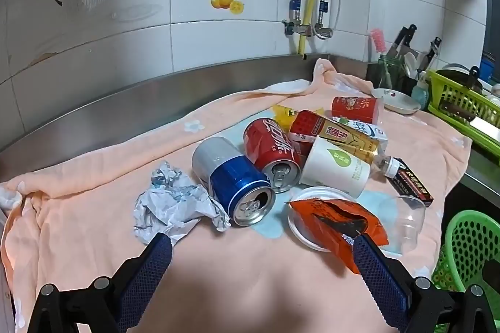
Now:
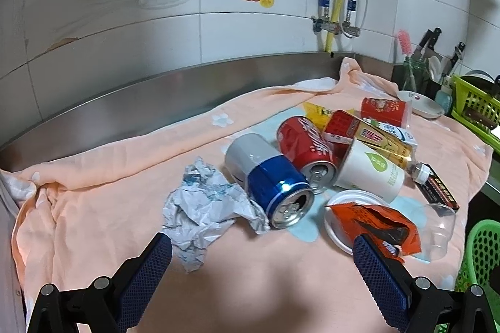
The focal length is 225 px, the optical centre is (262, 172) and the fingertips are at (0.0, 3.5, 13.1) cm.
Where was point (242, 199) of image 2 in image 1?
[203, 198]
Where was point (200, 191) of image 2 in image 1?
[167, 193]
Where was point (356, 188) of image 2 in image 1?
[321, 184]
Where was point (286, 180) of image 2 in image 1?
[245, 179]
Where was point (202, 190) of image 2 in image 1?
[169, 192]
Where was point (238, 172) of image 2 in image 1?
[203, 174]
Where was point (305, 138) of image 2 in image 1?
[267, 138]
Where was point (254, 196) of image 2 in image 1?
[217, 196]
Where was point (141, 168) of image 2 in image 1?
[117, 175]
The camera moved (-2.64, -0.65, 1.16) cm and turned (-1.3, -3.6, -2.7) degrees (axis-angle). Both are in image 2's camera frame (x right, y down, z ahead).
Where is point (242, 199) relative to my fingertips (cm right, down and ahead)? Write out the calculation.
Match in image 1: (203, 198)
Lens distortion: small
With the camera's turn undone = (203, 198) rotated by (1.3, 3.6, 2.7) degrees = (217, 190)
Parallax in x = 217 - 242 = -25 px
Pixels from centre = 217 - 262 = -45 px
Depth = (focal length * move right - pixels from centre * move ahead) / parallax = (225 * (-2.64) - (-45) * 1.16) / (-25) = (-594 - (-52.2)) / (-25) = -541.8 / (-25) = 21.7 cm
Right of the camera = (x - centre x) * depth / focal length = (242 - 262) * 21.7 / 225 = -1.9 cm
Down from the camera = (y - centre y) * depth / focal length = (199 - 172) * 21.7 / 225 = 2.6 cm
From the fingertips = (right, down, depth) - fingertips = (-1.9, 2.6, 21.7) - (0.0, 3.5, 13.1) = (-1.9, -0.9, 8.6) cm
Between the fingers? no
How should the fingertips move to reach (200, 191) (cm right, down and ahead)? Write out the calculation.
Match in image 1: (167, 193)
Lens distortion: too large to triangulate
Depth ~ 22.1 cm
Right of the camera ~ -6.2 cm
Down from the camera ~ 2.0 cm
From the fingertips = (right, down, depth) - fingertips = (-6.2, 2.0, 22.1) - (0.0, 3.5, 13.1) = (-6.2, -1.5, 9.0) cm
Between the fingers? no
